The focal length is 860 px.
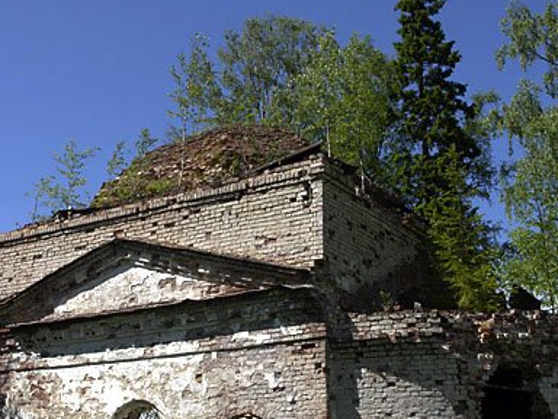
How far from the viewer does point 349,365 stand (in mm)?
11924

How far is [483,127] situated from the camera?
23947mm

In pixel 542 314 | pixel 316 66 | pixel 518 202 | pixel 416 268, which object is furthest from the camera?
pixel 316 66

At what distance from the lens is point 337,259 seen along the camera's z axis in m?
13.0

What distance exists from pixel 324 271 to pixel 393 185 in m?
11.9

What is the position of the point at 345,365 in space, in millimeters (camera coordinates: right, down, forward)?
(911, 2172, 11943)

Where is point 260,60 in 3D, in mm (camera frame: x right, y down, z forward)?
(-680, -5401, 31255)

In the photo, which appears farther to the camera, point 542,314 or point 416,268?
point 416,268

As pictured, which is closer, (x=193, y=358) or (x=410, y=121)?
(x=193, y=358)

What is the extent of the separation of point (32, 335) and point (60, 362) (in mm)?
807

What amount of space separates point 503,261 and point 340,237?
9266mm

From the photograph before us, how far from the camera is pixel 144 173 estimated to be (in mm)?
17483

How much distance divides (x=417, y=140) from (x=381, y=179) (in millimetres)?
1518

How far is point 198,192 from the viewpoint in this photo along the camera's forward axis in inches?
550

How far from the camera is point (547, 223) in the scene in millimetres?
20546

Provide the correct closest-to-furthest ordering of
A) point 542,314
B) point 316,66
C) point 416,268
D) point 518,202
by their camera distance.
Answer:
point 542,314, point 416,268, point 518,202, point 316,66

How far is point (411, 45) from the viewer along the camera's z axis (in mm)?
25365

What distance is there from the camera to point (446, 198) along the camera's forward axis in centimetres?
1648

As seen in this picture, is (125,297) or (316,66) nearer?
(125,297)

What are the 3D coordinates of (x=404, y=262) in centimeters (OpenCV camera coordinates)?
(216, 92, 1499)

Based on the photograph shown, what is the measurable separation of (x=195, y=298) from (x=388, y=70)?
1674 cm

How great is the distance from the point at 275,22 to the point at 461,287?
19717 mm

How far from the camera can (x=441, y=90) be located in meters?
24.6
